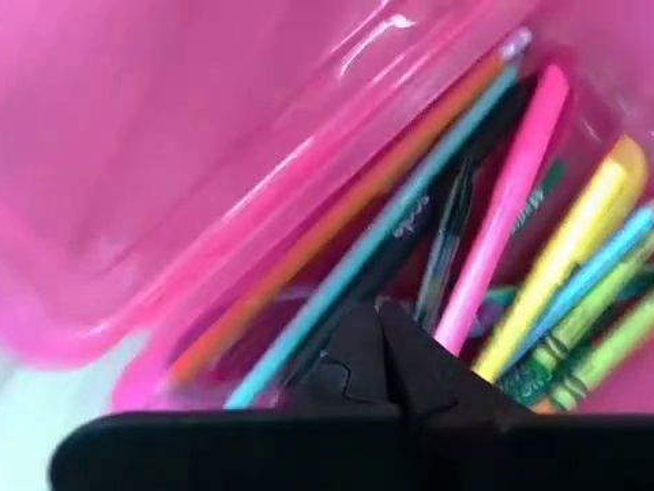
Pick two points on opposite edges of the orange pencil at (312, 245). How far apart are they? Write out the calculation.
True span ≈ 17.9 cm
Edge pixels: (170, 387), (527, 31)
Apparent span = sqrt((527 - 170)^2 + (387 - 31)^2) = 504 px
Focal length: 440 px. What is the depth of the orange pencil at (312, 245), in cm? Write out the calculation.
Depth = focal length * true span / apparent span = 440 * 17.9 / 504 = 15.6 cm
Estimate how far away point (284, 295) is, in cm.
15.8
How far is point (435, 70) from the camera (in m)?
0.154
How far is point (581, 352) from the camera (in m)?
0.166
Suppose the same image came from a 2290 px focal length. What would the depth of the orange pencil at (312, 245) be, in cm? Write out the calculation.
Depth = focal length * true span / apparent span = 2290 * 17.9 / 504 = 81.3 cm
